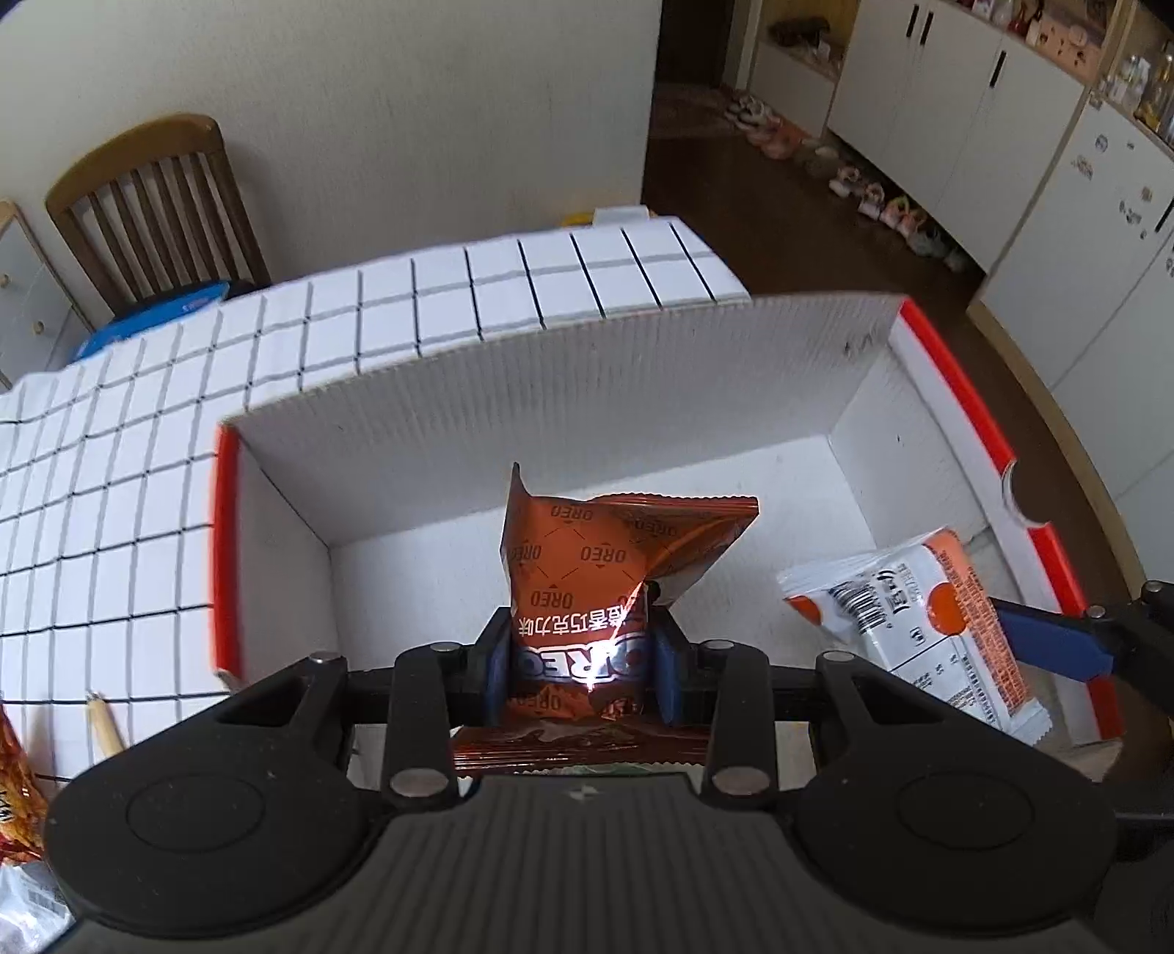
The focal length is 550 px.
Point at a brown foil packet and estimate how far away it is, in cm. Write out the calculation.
Pixel: (580, 561)
Edges: (602, 719), (634, 494)
Span in pixels = sqrt((634 - 602)^2 + (719 - 494)^2) = 227 px
True span: about 5.2 cm
Depth = focal length * true span / span in pixels = 550 * 5.2 / 227 = 12.6 cm
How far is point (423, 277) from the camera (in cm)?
33.6
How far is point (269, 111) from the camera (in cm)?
65.1
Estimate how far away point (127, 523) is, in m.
0.24
